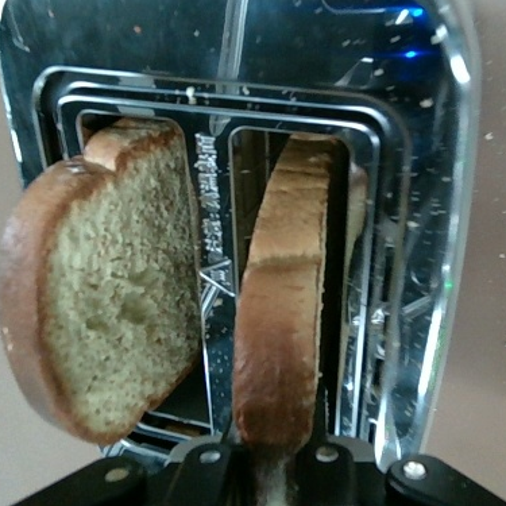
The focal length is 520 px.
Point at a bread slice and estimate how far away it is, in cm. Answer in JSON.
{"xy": [97, 284], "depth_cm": 16.0}
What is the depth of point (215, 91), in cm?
14.6
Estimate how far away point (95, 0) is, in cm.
14.4
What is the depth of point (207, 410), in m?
0.219
